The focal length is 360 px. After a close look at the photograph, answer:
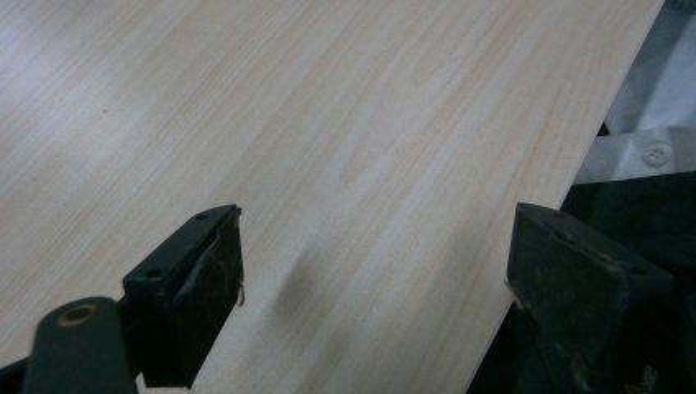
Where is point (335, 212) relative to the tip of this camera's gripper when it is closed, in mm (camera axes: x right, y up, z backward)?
(-14, 2, -15)

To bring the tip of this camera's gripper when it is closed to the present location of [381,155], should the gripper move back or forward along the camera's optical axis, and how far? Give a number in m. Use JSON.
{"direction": "forward", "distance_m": 0.020}

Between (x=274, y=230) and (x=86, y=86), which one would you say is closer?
(x=274, y=230)

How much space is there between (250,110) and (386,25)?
0.230 feet

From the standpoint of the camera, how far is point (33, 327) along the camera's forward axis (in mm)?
132

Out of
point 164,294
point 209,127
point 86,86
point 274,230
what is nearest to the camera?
point 164,294

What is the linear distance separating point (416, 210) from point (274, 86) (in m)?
0.082

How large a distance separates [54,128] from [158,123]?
5.5 centimetres

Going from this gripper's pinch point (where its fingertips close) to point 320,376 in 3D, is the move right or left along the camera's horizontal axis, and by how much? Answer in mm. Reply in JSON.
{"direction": "left", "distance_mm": 18}

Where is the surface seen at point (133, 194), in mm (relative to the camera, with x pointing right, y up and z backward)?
(-88, 1, -146)

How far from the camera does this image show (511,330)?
10.6 centimetres

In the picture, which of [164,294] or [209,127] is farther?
[209,127]

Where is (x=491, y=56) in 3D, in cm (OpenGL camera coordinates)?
(5.7, 5.6, -14.1)

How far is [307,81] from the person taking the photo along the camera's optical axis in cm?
15.2

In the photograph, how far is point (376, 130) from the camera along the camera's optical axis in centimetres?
13.8

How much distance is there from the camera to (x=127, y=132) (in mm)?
158

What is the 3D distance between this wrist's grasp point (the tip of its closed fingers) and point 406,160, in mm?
30

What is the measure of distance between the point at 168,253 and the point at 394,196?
0.254 ft

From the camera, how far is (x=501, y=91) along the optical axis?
0.135 meters

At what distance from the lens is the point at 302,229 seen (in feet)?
0.422

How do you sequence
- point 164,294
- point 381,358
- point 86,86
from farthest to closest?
point 86,86 → point 381,358 → point 164,294

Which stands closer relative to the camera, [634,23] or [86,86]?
[634,23]

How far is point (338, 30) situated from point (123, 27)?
0.380 ft

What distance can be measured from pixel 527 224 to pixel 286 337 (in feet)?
0.265

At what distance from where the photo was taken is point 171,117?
15.7cm

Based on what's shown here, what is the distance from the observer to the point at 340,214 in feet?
0.421

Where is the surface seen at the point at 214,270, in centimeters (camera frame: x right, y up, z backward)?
(-3.0, -1.7, -8.1)
